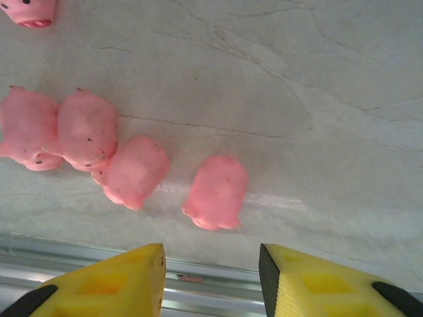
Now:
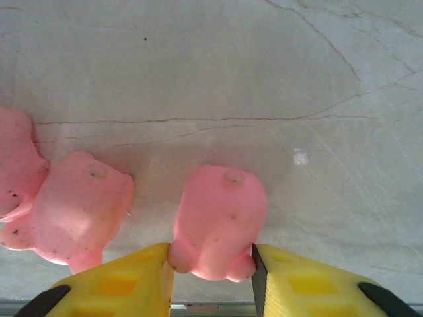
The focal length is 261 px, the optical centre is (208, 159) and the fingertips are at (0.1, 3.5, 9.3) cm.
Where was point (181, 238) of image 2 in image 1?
[194, 195]
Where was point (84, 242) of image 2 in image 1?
[137, 187]
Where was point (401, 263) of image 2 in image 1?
[334, 247]
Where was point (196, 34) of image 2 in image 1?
[225, 81]
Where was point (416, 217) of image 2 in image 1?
[344, 213]
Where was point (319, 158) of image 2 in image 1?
[286, 164]
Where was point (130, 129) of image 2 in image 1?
[175, 127]
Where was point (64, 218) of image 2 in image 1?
[130, 169]
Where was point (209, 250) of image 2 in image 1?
[211, 201]
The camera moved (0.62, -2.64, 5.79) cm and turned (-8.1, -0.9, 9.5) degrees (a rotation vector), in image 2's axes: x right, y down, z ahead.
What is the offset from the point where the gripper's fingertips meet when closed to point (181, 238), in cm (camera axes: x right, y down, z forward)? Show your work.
Match in image 1: (194, 195)
Lens distortion: small
With the camera's turn undone = (194, 195) rotated by (8.1, 0.9, -9.5) degrees = (201, 159)
Shift in y = 159 - 238 = -79 px
Pixels from centre = 159 - 159 = 0 px
Depth = (focal length × move down - pixels from centre × move ahead) / shift = (261 × (-2.64) - 0 × 5.79) / (-79) = (-689.04 - 0) / (-79) = -689.04 / (-79) = 8.7 cm
Right of the camera = (x - centre x) × depth / focal length = (181 - 208) × 8.7 / 261 = -0.9 cm
Down from the camera = (y - centre y) × depth / focal length = (238 - 159) × 8.7 / 261 = 2.6 cm
From the fingertips = (right, down, depth) - fingertips = (-0.9, 2.6, 8.7) - (0.1, 3.5, 9.3) = (-1.0, -0.9, -0.6) cm
Would the fingertips close on that exact spot? maybe
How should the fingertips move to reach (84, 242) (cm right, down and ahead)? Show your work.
Match in image 1: (137, 187)
Lens distortion: small
With the camera's turn undone = (137, 187) rotated by (8.1, 0.9, -9.5) degrees = (144, 161)
Shift in y = 161 - 242 = -81 px
Pixels from centre = 161 - 159 = 2 px
Depth = (focal length × move down - pixels from centre × move ahead) / shift = (261 × (-2.64) - 2 × 5.79) / (-81) = (-689.04 - 11.58) / (-81) = -700.62 / (-81) = 8.6 cm
Right of the camera = (x - centre x) × depth / focal length = (84 - 208) × 8.6 / 261 = -4.1 cm
Down from the camera = (y - centre y) × depth / focal length = (242 - 159) × 8.6 / 261 = 2.7 cm
From the fingertips = (right, down, depth) - fingertips = (-4.1, 2.7, 8.6) - (0.1, 3.5, 9.3) = (-4.2, -0.8, -0.7) cm
Would the fingertips close on that exact spot? maybe
